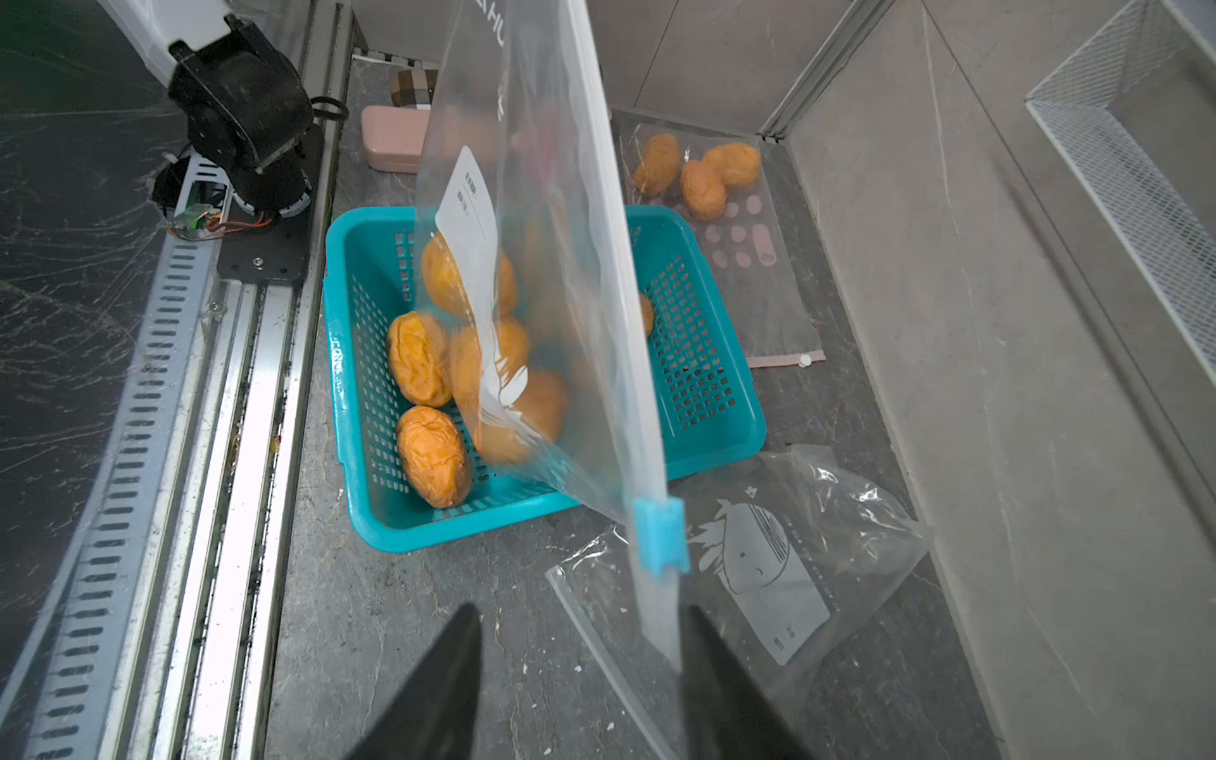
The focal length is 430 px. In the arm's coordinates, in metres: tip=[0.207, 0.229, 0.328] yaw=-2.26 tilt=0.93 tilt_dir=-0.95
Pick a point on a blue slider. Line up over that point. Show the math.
Blue slider: pixel (657, 536)
Spot straight below the gripper: (468, 593)
Gap right in the image ≈ 0.001 m
Gap up in the image ≈ 0.015 m
Image right, in the arm's axes = (cos(yaw), sin(yaw)) = (cos(-2.26), sin(-2.26)) = (-0.636, -0.772)
Image up, in the arm's axes = (-sin(yaw), cos(yaw)) = (0.772, -0.636)
Move = gap right × image right + gap up × image up = 0.001 × (-0.636, -0.772) + 0.015 × (0.772, -0.636) = (0.011, -0.010) m
Goal = tip + move = (0.207, 0.229) + (0.011, -0.010) = (0.218, 0.219) m
Length of the move = √(0.011² + (-0.010)²) = 0.015 m
Lined up already (within 0.02 m)? 0.015 < 0.02, so yes
